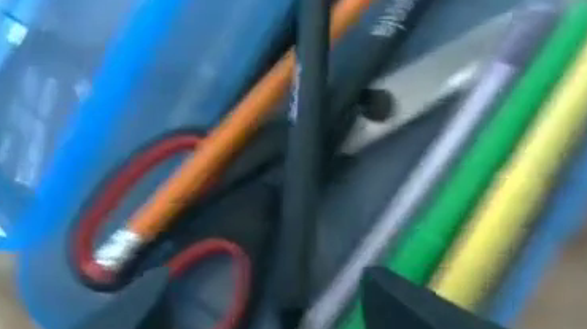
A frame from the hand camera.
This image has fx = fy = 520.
To reach the orange pencil, how far do I go left or right, up or down, forward or back? Answer in a sentence. Reaching the orange pencil means the fingers travel 0.014 m left, 0.016 m up and 0.064 m forward.
